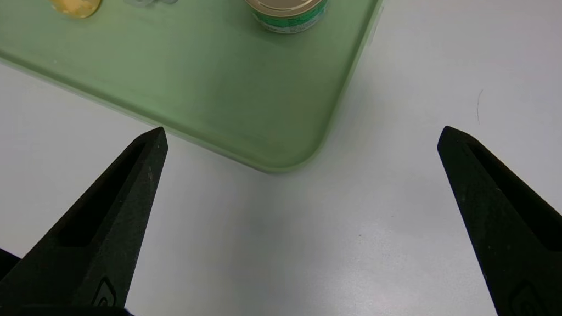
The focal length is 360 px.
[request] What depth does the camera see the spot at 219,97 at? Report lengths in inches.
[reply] About 10.4 in.
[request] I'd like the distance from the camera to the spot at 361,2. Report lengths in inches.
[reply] About 10.1 in.
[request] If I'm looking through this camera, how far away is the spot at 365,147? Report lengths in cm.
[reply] About 25.4 cm.
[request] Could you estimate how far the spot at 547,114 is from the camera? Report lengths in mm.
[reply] About 243 mm.
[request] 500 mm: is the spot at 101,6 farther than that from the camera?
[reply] No.
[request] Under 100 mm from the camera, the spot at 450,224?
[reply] No.
